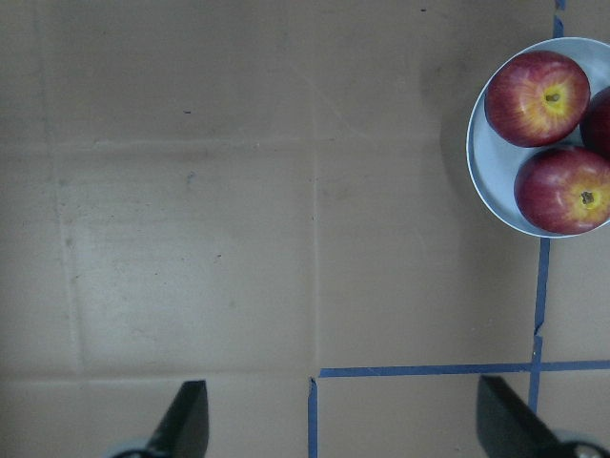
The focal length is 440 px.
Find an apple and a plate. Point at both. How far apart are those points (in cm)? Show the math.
Apple: at (538, 94), depth ~ 35.2 cm
Plate: at (494, 159), depth ~ 42.1 cm
Gap in the image plane ~ 4.1 cm
Depth gap = 42.1 - 35.2 = 6.9 cm
Distance = sqrt(gap in the image plane**2 + depth gap**2) = sqrt(4.1**2 + 6.9**2) = 8.0 cm
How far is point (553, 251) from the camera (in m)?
0.447
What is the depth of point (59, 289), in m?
0.444
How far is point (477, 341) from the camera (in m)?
0.462
